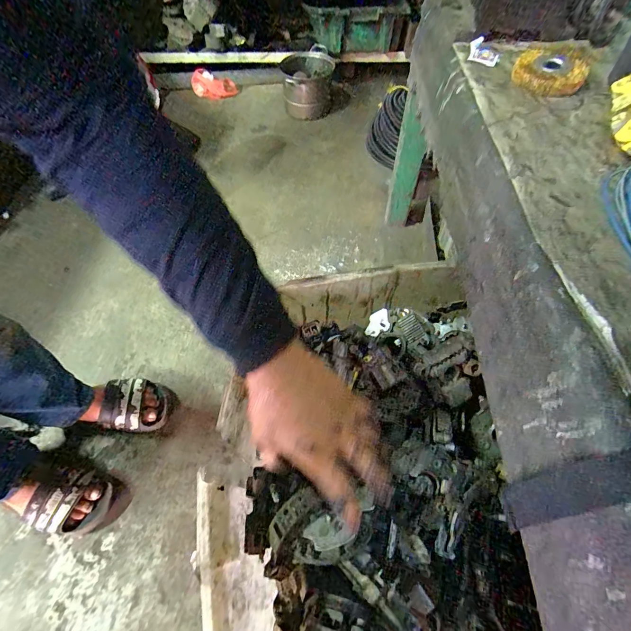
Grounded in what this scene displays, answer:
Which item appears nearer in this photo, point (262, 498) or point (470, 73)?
point (262, 498)

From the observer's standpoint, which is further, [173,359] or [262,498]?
[173,359]

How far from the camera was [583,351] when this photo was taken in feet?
0.938

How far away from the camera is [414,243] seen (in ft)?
3.622

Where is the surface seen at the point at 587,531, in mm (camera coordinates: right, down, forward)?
(202, 161, 253)

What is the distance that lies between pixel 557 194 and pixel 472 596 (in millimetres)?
463

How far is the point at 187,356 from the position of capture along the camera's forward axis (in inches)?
35.49

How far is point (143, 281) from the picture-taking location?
1071 mm

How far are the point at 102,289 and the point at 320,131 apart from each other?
106.0 centimetres

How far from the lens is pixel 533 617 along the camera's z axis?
0.359 meters

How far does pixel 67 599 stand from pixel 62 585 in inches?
1.07

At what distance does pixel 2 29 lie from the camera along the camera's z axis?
0.610m

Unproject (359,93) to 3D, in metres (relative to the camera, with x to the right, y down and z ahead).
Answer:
(0.181, -0.905, 1.390)

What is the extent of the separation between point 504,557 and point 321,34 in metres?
2.051

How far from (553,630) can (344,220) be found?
1.082 metres

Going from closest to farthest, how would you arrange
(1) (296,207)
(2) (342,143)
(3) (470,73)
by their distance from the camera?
(3) (470,73), (1) (296,207), (2) (342,143)

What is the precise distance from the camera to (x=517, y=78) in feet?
1.670

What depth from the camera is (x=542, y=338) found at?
32.1 cm

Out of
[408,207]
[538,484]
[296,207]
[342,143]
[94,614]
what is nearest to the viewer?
[538,484]

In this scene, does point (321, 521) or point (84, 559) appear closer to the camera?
point (321, 521)

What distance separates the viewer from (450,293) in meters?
0.543

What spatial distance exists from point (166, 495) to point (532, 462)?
2.310 feet

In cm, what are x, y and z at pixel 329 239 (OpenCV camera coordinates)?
(4.6, -24.6, 111.2)
